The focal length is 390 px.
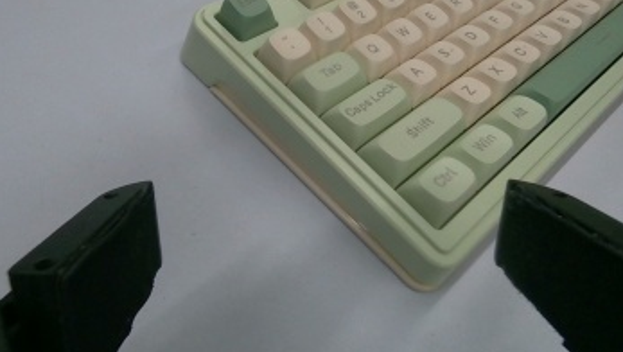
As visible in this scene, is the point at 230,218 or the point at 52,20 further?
the point at 52,20

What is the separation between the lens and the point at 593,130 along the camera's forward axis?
18.8cm

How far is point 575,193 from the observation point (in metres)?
0.167

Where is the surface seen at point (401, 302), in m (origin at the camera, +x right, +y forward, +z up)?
(0.030, 0.133, -0.043)

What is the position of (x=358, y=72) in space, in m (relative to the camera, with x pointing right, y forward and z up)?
(0.017, 0.149, 0.039)

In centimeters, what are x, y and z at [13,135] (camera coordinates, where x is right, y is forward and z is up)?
(-12.3, 15.3, 1.7)

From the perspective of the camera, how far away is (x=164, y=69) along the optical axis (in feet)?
0.598

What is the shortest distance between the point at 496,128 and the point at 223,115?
0.357 feet

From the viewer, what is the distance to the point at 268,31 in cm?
16.1

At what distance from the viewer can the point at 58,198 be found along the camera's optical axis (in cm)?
13.9

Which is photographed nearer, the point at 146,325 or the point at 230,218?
the point at 146,325

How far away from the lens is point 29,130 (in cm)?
15.5

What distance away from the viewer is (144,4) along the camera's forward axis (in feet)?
0.683

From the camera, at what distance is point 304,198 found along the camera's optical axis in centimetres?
15.2

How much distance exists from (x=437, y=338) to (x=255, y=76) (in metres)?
0.112

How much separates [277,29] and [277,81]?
0.030 meters

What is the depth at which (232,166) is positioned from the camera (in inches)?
6.15

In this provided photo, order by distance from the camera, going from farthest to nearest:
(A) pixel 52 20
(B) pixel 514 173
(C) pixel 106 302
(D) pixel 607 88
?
(A) pixel 52 20, (D) pixel 607 88, (B) pixel 514 173, (C) pixel 106 302

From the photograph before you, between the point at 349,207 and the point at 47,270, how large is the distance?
0.328ft

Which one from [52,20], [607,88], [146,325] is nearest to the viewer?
[146,325]

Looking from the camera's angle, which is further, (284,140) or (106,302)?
(284,140)

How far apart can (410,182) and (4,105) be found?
17.2cm

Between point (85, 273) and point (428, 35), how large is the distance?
159 mm
